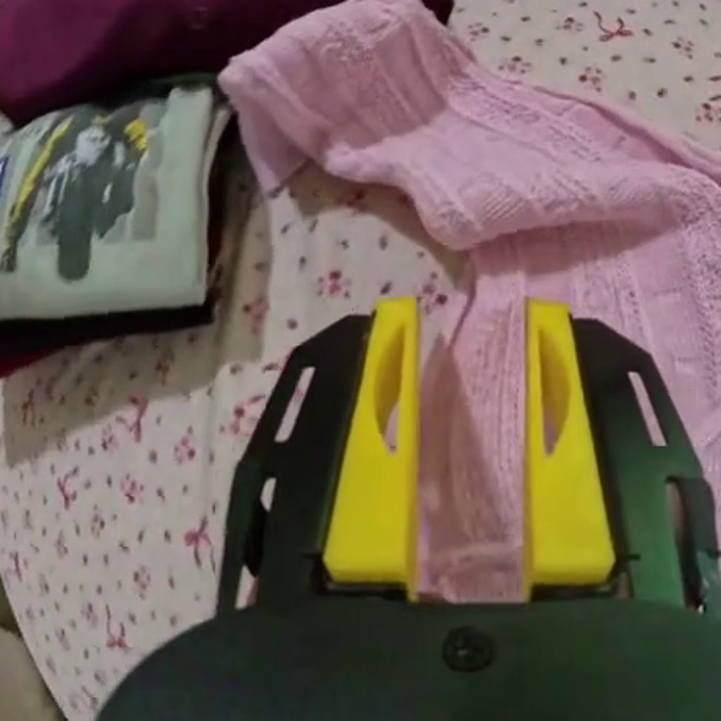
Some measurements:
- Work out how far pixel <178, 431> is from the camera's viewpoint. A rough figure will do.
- 27 centimeters
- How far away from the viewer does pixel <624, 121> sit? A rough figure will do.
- 20 centimeters
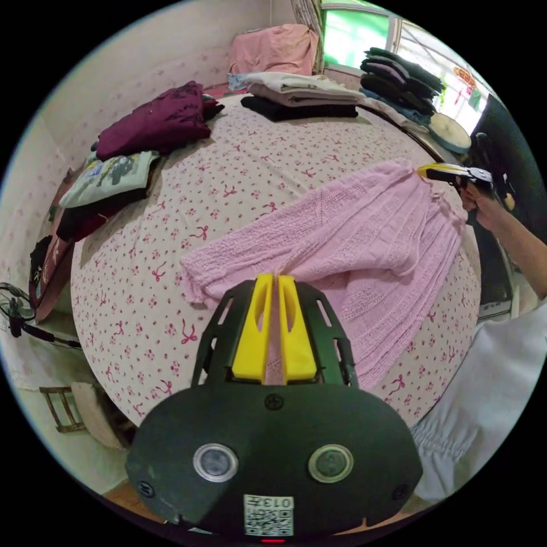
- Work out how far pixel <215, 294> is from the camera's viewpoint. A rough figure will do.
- 20 centimeters
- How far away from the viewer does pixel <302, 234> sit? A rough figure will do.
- 23 centimeters
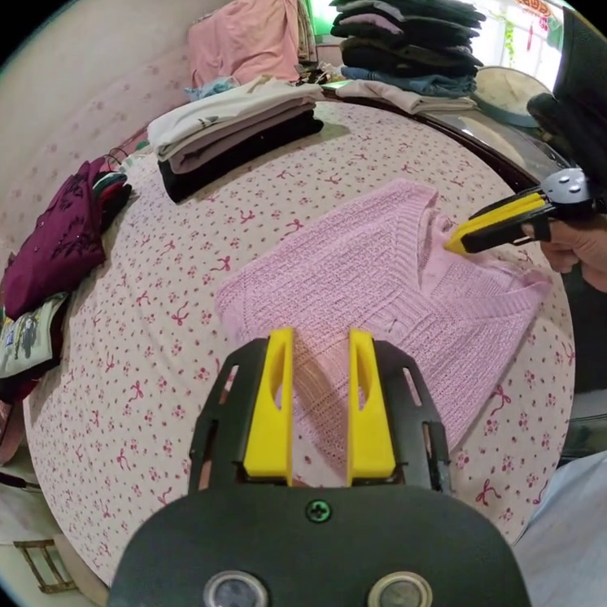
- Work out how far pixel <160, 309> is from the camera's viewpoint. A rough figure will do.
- 32 centimeters
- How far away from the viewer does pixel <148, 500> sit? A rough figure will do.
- 19 centimeters
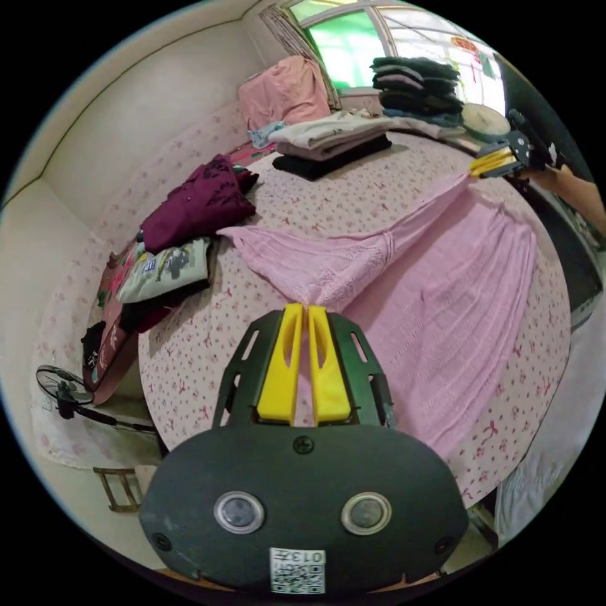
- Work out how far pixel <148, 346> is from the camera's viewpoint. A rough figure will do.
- 33 centimeters
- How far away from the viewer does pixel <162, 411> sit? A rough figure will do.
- 28 centimeters
